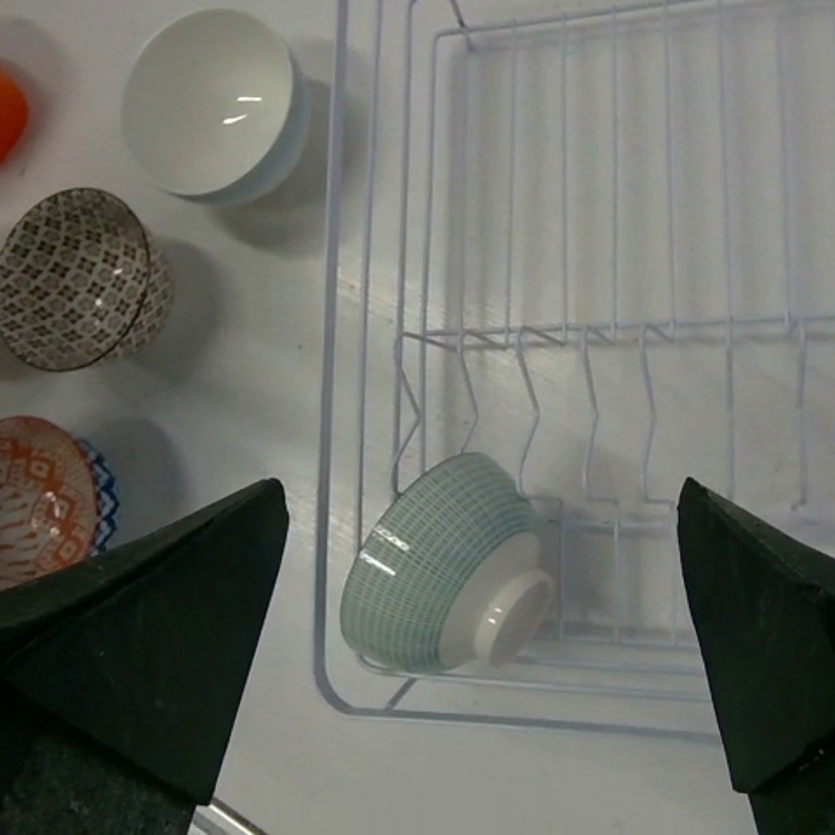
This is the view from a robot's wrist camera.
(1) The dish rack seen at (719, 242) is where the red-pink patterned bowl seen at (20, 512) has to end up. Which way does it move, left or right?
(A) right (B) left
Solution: (A)
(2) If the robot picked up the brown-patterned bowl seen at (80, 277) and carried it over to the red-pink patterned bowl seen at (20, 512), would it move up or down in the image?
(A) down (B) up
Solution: (A)
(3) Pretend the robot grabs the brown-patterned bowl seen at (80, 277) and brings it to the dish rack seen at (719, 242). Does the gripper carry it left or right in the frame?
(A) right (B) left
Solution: (A)
